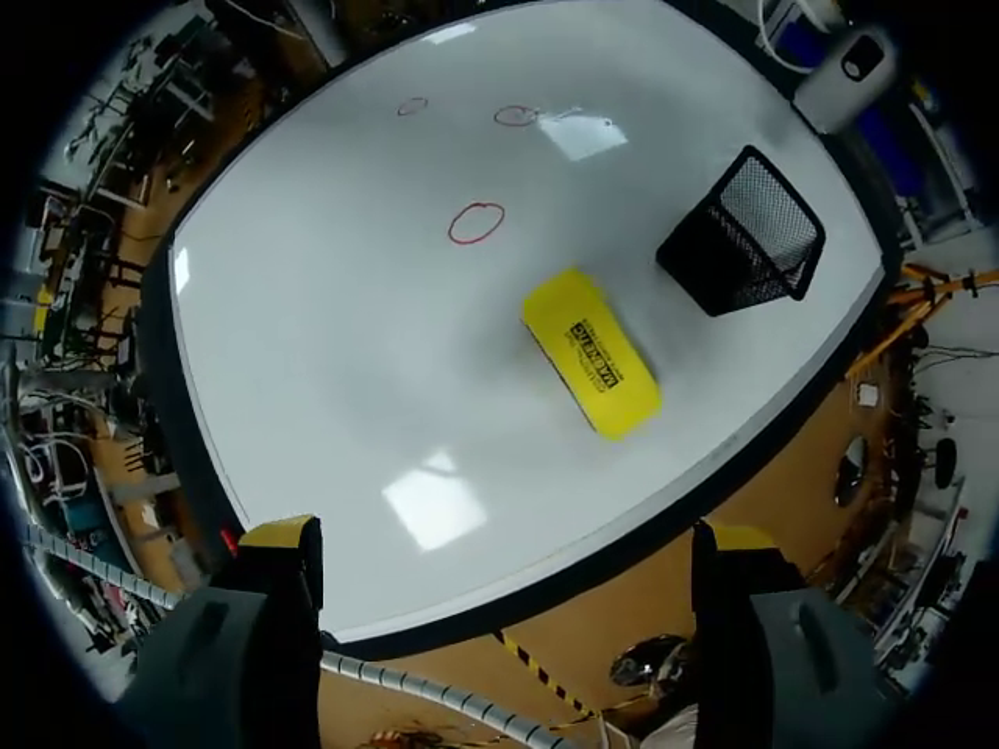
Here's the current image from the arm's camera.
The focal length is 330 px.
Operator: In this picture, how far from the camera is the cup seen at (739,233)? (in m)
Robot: Depth: 0.128 m.
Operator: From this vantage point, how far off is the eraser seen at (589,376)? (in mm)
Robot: I'd estimate 202 mm.
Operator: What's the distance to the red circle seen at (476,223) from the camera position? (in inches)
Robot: The depth is 9.1 in.
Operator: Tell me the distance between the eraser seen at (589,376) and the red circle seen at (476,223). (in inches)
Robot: Estimated: 5.6 in.
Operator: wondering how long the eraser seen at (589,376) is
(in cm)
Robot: It's about 11.1 cm long.
